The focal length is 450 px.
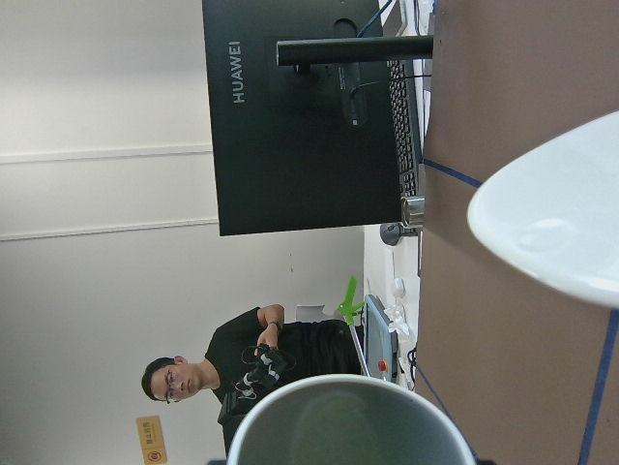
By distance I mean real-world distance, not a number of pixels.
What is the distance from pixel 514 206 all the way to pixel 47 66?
2802 mm

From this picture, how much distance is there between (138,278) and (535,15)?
260.3 centimetres

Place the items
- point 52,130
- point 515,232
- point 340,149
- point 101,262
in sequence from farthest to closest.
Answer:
point 101,262, point 52,130, point 340,149, point 515,232

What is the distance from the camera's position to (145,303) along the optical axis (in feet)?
8.91

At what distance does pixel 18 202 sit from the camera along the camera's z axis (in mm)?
2482

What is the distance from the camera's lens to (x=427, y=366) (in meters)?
0.82

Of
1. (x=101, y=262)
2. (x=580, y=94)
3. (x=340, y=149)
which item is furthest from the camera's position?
(x=101, y=262)

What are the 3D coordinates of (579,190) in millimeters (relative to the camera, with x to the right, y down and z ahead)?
(82, -12, 137)

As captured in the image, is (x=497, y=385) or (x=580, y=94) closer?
(x=580, y=94)

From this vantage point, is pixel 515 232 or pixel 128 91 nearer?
pixel 515 232

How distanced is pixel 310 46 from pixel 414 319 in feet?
2.39

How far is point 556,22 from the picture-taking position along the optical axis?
1.386 ft

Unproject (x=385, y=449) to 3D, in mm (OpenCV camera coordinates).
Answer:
(27, 80, 163)

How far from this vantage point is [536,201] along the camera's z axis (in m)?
0.14

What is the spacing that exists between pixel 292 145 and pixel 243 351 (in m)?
1.44

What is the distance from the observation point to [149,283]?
8.838ft

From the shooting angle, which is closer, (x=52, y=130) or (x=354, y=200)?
(x=354, y=200)

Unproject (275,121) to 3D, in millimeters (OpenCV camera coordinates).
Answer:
(-59, -183, 748)

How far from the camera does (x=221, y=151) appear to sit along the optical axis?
72.8cm

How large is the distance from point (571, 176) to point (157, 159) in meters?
2.62

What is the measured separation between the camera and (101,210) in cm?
256.2

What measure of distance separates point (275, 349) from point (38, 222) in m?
1.63

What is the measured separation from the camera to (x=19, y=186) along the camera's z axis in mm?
2465
